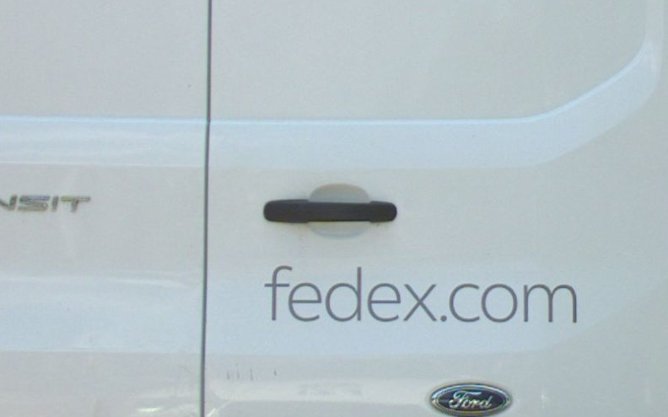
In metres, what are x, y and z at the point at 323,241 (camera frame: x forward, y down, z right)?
(5.19, 0.06, -0.02)

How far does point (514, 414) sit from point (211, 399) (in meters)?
0.54

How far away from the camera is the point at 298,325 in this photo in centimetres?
514

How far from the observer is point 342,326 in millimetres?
5152

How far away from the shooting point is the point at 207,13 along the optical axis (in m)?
5.22

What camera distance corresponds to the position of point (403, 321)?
5.17m

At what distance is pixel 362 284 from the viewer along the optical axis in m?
5.13

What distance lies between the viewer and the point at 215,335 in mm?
5145

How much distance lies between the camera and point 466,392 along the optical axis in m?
5.14

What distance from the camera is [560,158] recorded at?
5.17 metres

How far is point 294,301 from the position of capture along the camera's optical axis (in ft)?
17.0

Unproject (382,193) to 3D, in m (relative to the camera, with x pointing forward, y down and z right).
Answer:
(5.17, -0.03, 0.09)

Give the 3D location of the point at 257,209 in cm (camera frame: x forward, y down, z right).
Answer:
(515, 0, -14)
